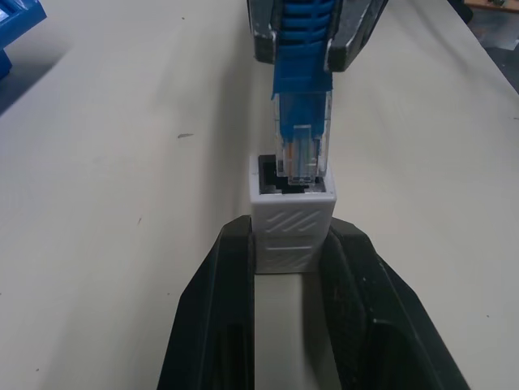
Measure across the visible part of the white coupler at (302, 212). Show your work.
True size ~ 1.9 cm
Edge pixels: (251, 215), (332, 211)
Size in pixels = sqrt((332 - 251)**2 + (215 - 211)**2) = 81 px
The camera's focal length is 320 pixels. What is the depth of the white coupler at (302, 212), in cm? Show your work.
Depth = focal length * true size / size in pixels = 320 * 1.9 / 81 = 7.5 cm
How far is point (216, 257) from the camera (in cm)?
7.3
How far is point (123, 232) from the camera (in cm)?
10.7
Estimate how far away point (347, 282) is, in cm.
6.7
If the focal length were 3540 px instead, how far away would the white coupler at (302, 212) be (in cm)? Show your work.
Depth = focal length * true size / size in pixels = 3540 * 1.9 / 81 = 83.0 cm
